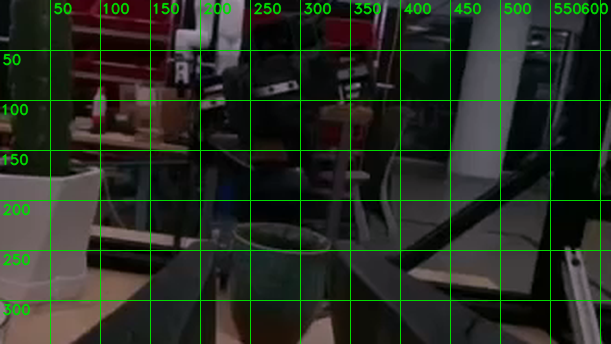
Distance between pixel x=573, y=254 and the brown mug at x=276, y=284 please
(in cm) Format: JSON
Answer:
{"result_cm": 44.3}
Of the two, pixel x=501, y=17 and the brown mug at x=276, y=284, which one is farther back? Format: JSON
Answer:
{"result": "pixel x=501, y=17"}
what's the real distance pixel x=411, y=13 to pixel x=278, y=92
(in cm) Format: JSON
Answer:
{"result_cm": 463.2}
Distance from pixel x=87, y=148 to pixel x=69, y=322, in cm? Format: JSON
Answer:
{"result_cm": 239.4}
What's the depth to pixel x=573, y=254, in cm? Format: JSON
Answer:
{"result_cm": 76.8}
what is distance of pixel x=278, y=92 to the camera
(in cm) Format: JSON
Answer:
{"result_cm": 57.5}
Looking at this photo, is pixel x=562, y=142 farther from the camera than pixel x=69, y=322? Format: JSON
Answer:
{"result": true}
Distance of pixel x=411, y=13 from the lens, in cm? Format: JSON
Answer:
{"result_cm": 496.4}
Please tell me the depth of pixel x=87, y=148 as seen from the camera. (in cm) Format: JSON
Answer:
{"result_cm": 273.0}
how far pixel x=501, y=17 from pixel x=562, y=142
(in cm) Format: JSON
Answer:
{"result_cm": 450.7}
